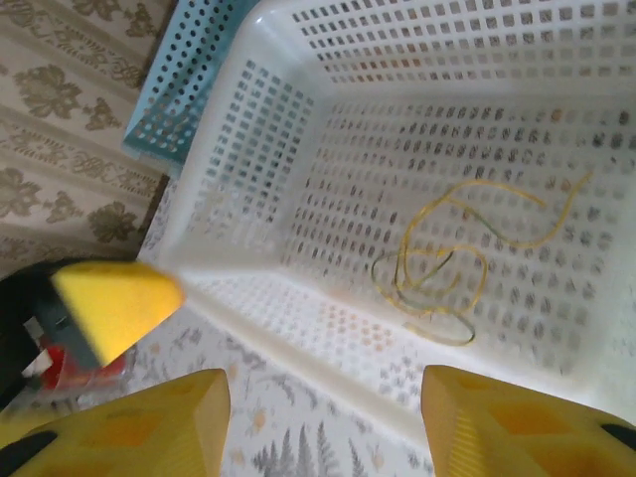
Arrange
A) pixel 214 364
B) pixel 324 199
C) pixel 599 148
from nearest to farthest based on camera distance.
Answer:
pixel 599 148
pixel 324 199
pixel 214 364

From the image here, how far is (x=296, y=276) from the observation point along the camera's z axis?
14.75 inches

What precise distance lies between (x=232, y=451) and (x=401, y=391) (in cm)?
24.7

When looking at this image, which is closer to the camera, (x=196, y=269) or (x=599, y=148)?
(x=599, y=148)

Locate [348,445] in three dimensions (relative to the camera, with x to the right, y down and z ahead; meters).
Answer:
(0.022, 0.163, 0.304)

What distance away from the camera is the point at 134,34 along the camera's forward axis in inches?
21.03

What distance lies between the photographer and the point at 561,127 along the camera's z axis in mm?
260

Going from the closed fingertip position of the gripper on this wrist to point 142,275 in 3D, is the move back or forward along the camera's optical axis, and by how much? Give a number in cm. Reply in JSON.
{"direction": "forward", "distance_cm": 10.8}

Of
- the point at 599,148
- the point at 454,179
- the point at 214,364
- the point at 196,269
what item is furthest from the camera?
the point at 214,364

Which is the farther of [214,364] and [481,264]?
[214,364]

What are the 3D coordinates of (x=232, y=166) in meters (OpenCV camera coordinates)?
(-0.082, -0.066, 0.357)

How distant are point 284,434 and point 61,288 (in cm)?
23.1

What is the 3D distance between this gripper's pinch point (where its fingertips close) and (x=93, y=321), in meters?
0.16

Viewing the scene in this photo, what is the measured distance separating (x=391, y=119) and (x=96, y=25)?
424mm

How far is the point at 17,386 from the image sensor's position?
0.590 feet

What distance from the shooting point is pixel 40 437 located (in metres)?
0.06

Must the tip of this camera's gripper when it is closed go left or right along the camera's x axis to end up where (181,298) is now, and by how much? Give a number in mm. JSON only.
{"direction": "left", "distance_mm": 74}

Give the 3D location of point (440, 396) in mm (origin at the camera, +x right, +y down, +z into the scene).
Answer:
(25, 33, 80)

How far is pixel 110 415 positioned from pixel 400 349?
0.799 feet

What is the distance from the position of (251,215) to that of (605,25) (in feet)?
0.97

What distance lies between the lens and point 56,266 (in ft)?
0.66

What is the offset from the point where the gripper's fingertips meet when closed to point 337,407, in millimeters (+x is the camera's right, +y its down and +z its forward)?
(12, 104, 224)

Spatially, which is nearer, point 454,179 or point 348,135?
point 454,179

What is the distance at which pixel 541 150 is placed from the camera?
0.27m

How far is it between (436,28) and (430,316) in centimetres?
20.6

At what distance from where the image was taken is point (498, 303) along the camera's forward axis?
0.855 ft

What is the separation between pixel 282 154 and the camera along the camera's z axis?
38.6 centimetres
